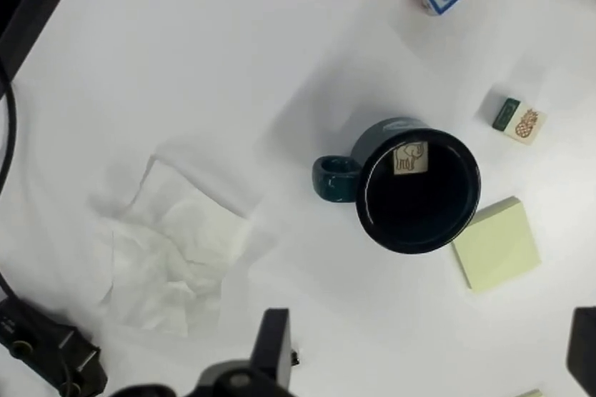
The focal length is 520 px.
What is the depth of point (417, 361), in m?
0.610
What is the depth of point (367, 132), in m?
0.481
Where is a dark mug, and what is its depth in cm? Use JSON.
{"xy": [422, 191], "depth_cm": 47.3}
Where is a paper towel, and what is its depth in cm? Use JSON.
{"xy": [171, 255], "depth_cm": 52.5}
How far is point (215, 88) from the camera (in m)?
0.461
